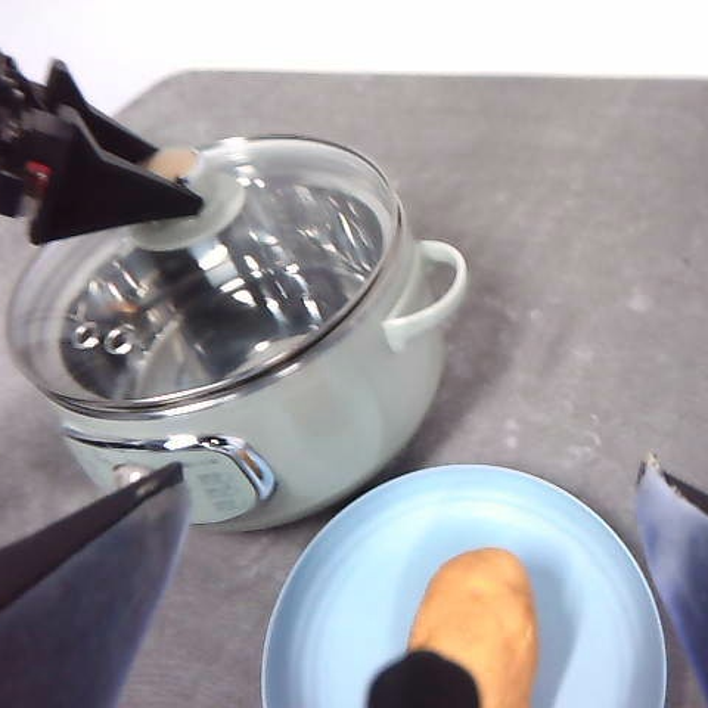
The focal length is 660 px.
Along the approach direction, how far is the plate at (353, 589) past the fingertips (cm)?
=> 19.2 cm.
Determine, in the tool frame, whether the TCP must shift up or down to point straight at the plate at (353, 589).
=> Down.
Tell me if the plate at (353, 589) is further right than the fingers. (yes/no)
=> No.
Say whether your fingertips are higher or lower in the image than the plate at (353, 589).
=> Higher.
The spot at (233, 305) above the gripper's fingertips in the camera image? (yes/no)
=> Yes.
